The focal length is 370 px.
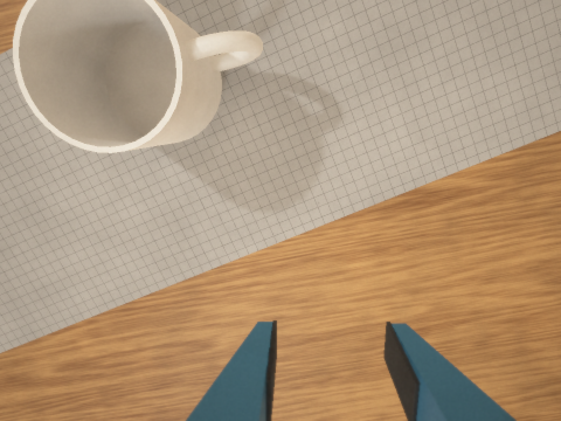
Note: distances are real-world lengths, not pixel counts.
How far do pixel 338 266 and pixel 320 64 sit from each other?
5.86 inches

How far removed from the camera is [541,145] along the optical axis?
25.5 centimetres

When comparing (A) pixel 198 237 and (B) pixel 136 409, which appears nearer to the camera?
(A) pixel 198 237

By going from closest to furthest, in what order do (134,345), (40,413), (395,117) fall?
(395,117), (134,345), (40,413)

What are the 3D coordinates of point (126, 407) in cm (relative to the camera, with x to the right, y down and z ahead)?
(-13.7, 17.5, 33.5)

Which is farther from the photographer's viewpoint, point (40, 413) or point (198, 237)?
point (40, 413)

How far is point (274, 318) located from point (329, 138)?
0.15 m

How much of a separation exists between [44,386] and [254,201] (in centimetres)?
25.5

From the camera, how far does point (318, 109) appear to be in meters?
0.26

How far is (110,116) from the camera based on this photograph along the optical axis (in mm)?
256

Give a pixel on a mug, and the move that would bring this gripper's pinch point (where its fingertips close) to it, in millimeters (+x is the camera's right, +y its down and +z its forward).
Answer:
(122, 71), offset (-123, -130, 164)

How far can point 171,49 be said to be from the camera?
255 mm

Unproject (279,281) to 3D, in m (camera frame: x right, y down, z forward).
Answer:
(0.000, 0.056, 0.295)

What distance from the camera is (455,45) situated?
9.59 inches

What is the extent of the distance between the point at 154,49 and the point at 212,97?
2.24 inches

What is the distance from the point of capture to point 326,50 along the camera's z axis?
0.25 m

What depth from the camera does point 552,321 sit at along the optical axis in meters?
0.28

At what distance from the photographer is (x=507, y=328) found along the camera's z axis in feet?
0.95
